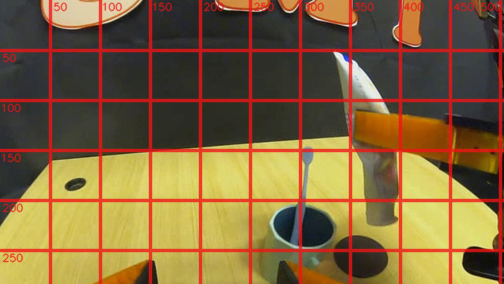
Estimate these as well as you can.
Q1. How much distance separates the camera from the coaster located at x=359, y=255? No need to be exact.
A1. 0.31 metres

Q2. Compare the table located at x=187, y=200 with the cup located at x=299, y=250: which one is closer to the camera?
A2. the cup

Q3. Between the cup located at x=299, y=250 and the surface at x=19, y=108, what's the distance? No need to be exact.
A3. 0.70 metres

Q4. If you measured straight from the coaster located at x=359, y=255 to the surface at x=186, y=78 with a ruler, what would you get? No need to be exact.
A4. 0.53 metres

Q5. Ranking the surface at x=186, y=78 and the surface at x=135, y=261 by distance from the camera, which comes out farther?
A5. the surface at x=186, y=78

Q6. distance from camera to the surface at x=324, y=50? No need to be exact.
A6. 0.59 metres

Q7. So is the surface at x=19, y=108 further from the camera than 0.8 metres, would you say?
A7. no

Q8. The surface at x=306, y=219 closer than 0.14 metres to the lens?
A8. no

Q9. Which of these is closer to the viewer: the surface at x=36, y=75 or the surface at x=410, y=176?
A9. the surface at x=36, y=75

